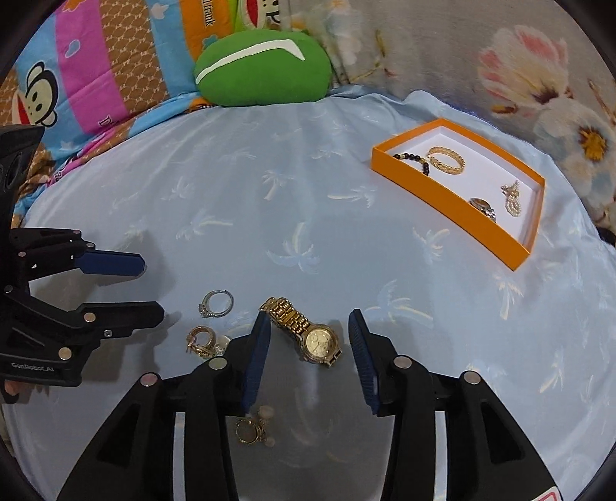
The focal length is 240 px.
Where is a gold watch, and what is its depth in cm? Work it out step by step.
Pixel: (304, 332)
Opposite edges: (277, 298), (333, 363)
Size in the image = √((333 - 277)² + (363 - 298)²) = 86 px
True size ≈ 5.0 cm
Distance = focal length · true size / size in the image = 240 · 5.0 / 86 = 14.0 cm
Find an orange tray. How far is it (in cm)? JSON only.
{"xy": [481, 227], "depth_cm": 18.5}
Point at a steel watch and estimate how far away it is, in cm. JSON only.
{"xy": [483, 206], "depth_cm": 20.9}
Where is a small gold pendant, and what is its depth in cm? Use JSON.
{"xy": [250, 432], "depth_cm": 9.8}
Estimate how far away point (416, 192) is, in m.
0.231
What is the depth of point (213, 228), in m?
0.194
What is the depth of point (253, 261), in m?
0.173
